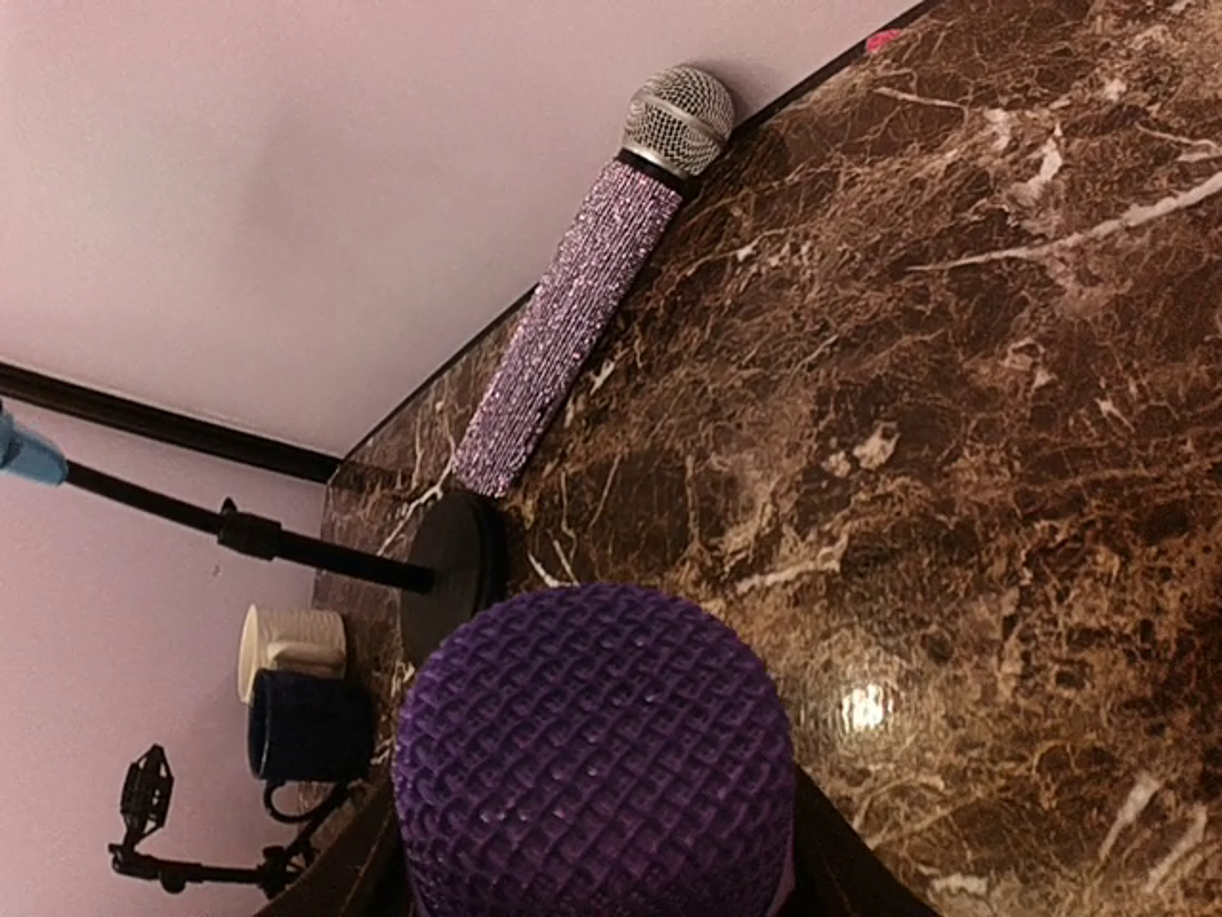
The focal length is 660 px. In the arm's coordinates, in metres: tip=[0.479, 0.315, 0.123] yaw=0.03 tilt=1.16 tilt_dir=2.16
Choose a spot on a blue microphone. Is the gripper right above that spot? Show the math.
Blue microphone: pixel (31, 457)
Spot straight below the gripper: (903, 753)
Error right in the picture ~ -0.228 m
Error up in the picture ~ 0.104 m
Picture right, in the arm's axes = (cos(yaw), sin(yaw)) = (cos(0.03), sin(0.03)) = (1.000, 0.030)
Picture up, in the arm's axes = (-sin(yaw), cos(yaw)) = (-0.030, 1.000)
Move = error right * picture right + error up * picture up = -0.228 * (1.000, 0.030) + 0.104 * (-0.030, 1.000) = (-0.231, 0.097) m
New position = tip + move = (0.479, 0.315) + (-0.231, 0.097) = (0.248, 0.412) m
Distance to move = sqrt((-0.231)**2 + 0.097**2) = 0.251 m
Lined up (within 0.02 m)? 0.251 >= 0.02, so no
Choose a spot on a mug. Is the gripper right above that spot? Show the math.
Mug: pixel (312, 726)
Spot straight below the gripper: (903, 753)
Error right in the picture ~ -0.405 m
Error up in the picture ~ 0.015 m
Picture right, in the arm's axes = (cos(yaw), sin(yaw)) = (cos(0.03), sin(0.03)) = (1.000, 0.030)
Picture up, in the arm's axes = (-sin(yaw), cos(yaw)) = (-0.030, 1.000)
Move = error right * picture right + error up * picture up = -0.405 * (1.000, 0.030) + 0.015 * (-0.030, 1.000) = (-0.405, 0.003) m
New position = tip + move = (0.479, 0.315) + (-0.405, 0.003) = (0.074, 0.318) m
Distance to move = sqrt((-0.405)**2 + 0.003**2) = 0.405 m
Lined up (within 0.02 m)? 0.405 >= 0.02, so no
